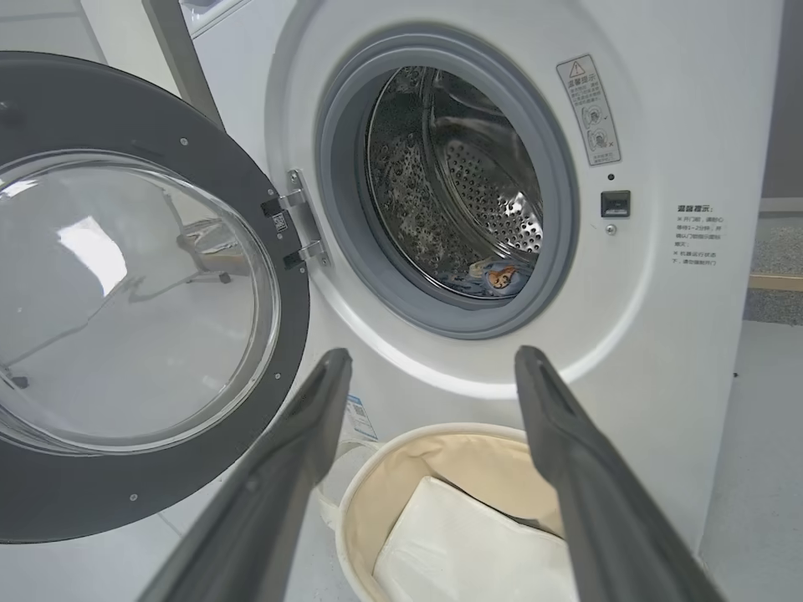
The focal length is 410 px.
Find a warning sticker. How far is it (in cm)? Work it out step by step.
Position in the image: (579, 73)
Opposite edges: (573, 59), (609, 162)
Size in the image = sqrt((609 - 573)^2 + (162 - 59)^2) = 109 px
Physical size: about 8.4 cm
Depth = focal length * physical size / size in the image = 410 * 8.4 / 109 = 31.6 cm
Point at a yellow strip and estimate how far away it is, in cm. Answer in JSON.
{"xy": [779, 285], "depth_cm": 84.1}
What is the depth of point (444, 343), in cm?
57.2
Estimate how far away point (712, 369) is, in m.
0.348
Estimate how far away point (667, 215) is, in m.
0.311
